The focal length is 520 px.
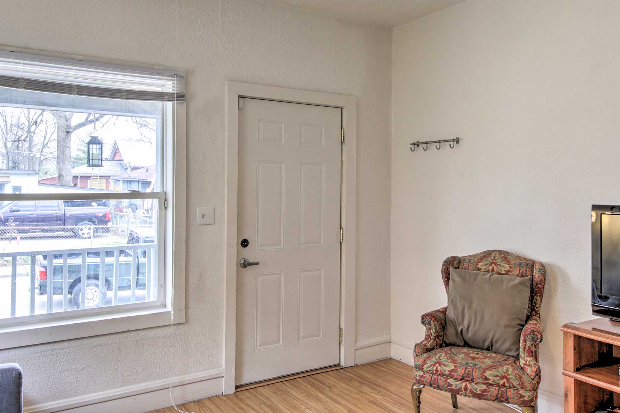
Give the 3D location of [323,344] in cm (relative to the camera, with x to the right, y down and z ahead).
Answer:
(8, 102, 385)

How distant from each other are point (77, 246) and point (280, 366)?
5.35ft

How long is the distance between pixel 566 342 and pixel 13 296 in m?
2.76

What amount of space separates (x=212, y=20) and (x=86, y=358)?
2.17 meters

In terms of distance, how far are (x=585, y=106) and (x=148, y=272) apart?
2633 mm

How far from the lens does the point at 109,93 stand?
2886mm

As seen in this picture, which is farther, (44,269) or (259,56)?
(259,56)

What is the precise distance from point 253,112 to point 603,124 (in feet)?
6.50

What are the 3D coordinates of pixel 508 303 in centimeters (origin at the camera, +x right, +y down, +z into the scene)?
(109, 55, 307)

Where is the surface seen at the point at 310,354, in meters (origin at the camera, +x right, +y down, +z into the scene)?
(-0.01, 1.07, 3.78)

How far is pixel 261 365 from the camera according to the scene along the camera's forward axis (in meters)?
3.53

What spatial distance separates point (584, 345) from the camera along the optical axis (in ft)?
8.43

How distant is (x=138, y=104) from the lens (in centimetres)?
302

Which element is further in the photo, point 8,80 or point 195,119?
point 195,119

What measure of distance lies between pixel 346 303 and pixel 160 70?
2095 millimetres

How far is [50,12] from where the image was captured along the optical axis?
2707 mm

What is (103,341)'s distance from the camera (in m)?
2.85

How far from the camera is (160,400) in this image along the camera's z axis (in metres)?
3.05

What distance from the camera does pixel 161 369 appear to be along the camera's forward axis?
306 cm

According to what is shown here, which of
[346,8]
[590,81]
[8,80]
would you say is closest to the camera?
[8,80]

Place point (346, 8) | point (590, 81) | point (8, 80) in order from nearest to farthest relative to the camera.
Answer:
point (8, 80), point (590, 81), point (346, 8)

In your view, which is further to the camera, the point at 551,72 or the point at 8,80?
the point at 551,72

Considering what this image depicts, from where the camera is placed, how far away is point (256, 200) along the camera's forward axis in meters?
3.51
